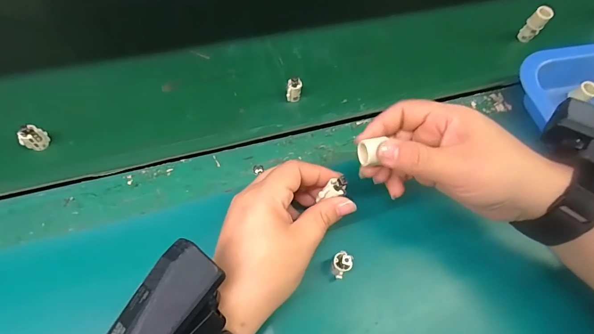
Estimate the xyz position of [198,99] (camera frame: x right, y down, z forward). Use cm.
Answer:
(-10.4, -7.1, 36.5)

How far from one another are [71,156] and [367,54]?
0.330m

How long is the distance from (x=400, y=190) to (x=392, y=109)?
63 mm

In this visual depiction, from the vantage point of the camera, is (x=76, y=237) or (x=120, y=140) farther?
(x=120, y=140)

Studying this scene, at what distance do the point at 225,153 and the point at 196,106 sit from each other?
0.070 meters

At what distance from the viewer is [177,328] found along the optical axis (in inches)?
6.84

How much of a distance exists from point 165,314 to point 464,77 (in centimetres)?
39.6

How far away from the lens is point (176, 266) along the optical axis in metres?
0.182

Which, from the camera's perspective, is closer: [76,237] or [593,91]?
[76,237]

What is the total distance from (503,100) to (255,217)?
31.9cm

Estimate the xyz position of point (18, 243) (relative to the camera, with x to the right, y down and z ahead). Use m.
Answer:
(-0.218, 0.060, 0.273)

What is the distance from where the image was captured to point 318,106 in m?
0.369

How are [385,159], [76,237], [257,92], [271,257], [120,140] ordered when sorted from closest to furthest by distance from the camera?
[271,257] → [385,159] → [76,237] → [120,140] → [257,92]

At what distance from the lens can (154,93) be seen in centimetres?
36.7

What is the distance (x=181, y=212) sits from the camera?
296 millimetres

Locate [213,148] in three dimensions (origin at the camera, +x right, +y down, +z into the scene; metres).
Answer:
(-0.080, -0.018, 0.331)

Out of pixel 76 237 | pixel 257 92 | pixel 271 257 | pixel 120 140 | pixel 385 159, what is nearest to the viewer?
pixel 271 257

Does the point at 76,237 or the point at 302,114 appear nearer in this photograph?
the point at 76,237

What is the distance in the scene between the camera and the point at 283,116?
359 millimetres

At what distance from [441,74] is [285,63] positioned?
184mm

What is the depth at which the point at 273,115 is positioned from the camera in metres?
0.359

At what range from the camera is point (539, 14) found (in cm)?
41.4

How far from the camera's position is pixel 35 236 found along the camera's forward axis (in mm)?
277
